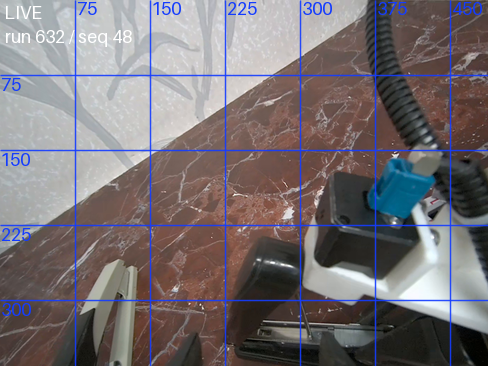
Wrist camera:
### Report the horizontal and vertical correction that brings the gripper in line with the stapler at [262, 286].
right 0.3 cm; up 0.4 cm

